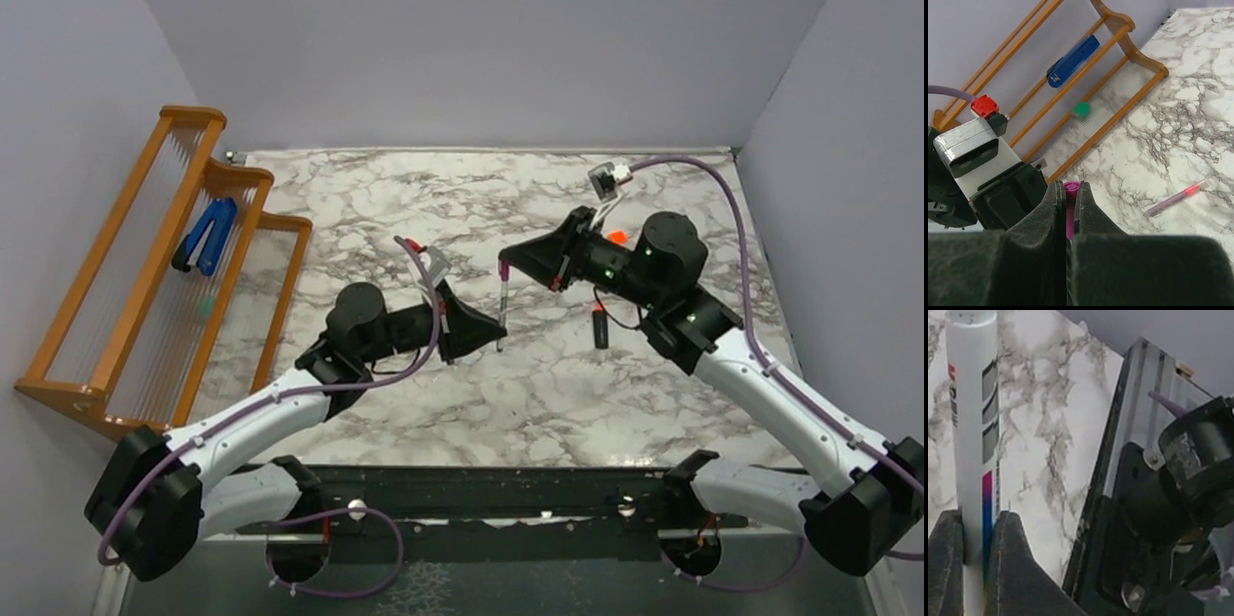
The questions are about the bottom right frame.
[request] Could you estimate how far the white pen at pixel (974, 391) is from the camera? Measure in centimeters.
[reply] Depth: 11 cm.
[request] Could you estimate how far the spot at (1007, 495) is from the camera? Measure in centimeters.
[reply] Depth: 48 cm.
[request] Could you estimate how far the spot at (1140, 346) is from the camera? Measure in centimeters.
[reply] Depth: 76 cm.
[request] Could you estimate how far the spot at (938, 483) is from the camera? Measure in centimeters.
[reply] Depth: 44 cm.
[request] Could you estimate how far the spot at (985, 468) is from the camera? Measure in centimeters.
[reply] Depth: 12 cm.
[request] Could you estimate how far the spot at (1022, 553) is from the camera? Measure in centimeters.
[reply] Depth: 11 cm.
